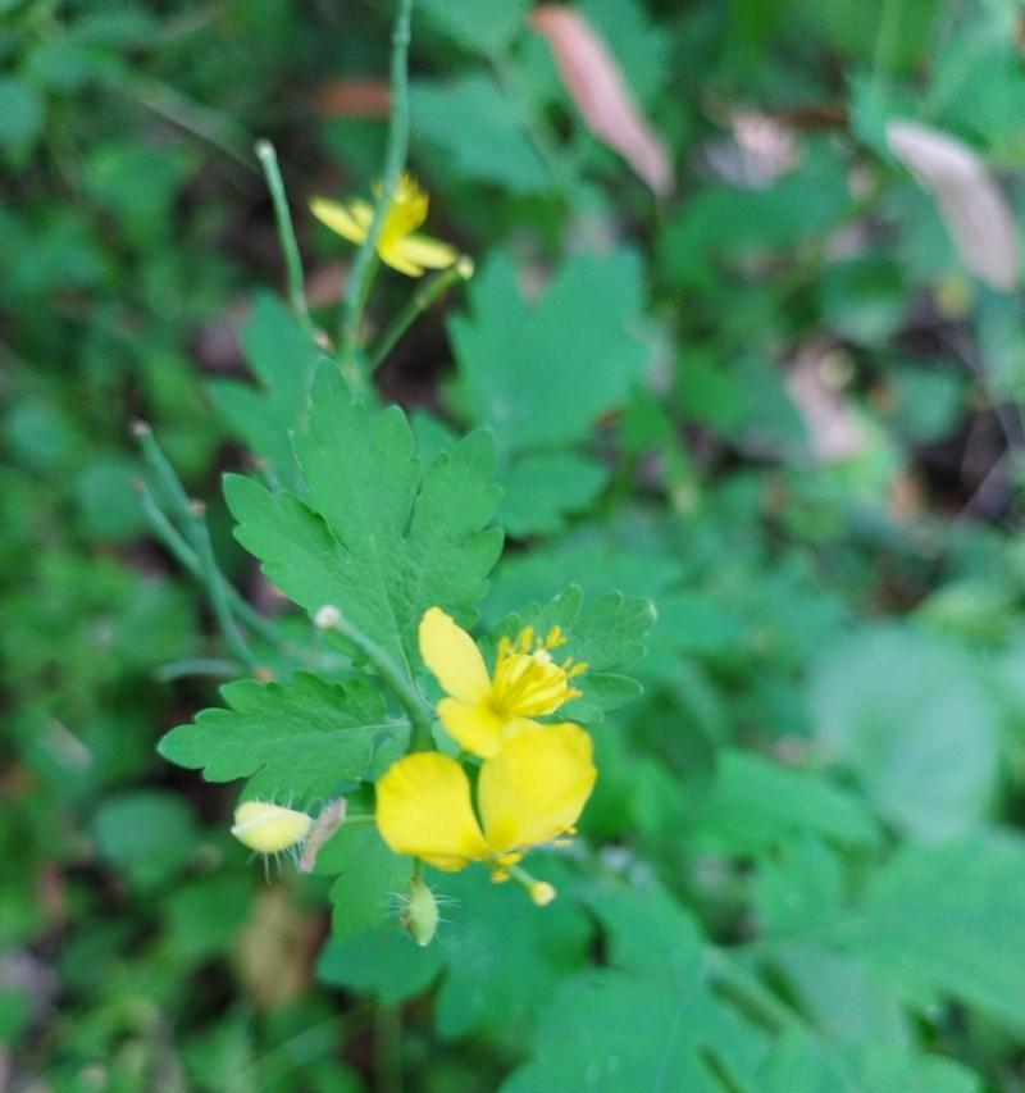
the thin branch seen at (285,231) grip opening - 2 mm
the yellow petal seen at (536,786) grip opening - 9 mm
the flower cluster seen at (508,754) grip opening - 22 mm
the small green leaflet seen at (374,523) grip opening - 27 mm
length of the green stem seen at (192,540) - 32 mm
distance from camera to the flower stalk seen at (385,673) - 132 mm
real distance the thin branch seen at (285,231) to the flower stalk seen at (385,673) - 63 mm
